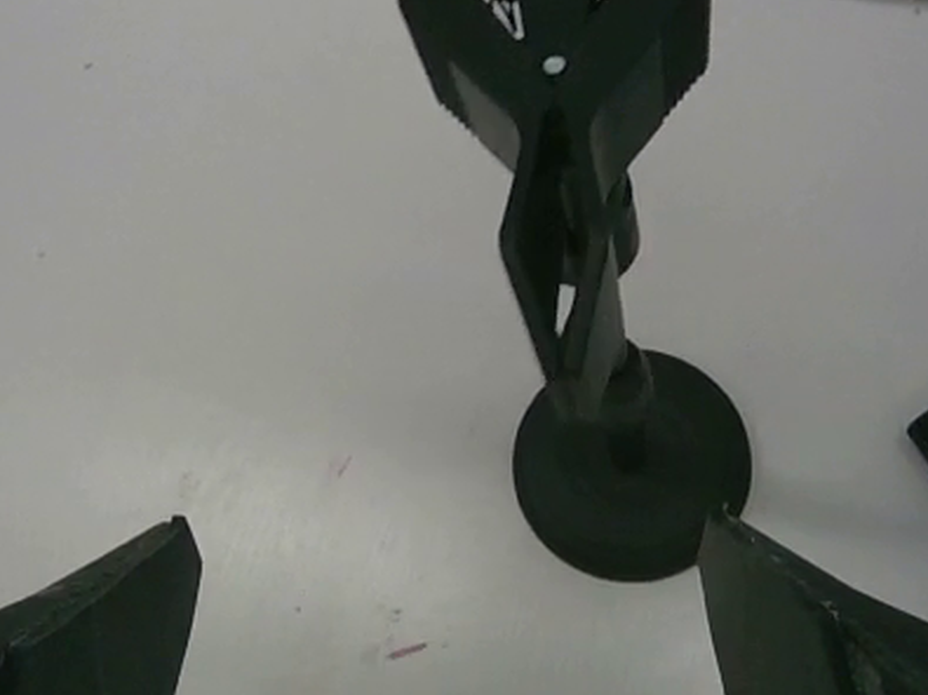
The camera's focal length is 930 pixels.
(1) How far apart are the fingertips and the stand seen at 565,71? Round it. Tell me briefly.
Solution: About 3 inches.
